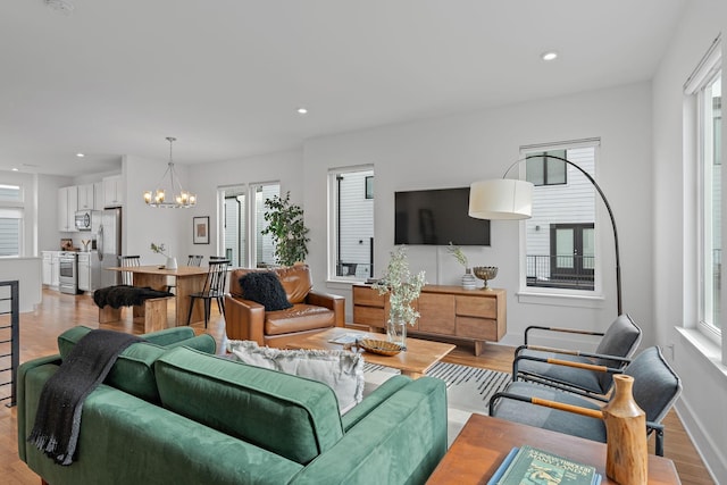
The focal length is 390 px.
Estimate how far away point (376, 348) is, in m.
2.75
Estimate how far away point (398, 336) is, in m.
2.94
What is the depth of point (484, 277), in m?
4.36
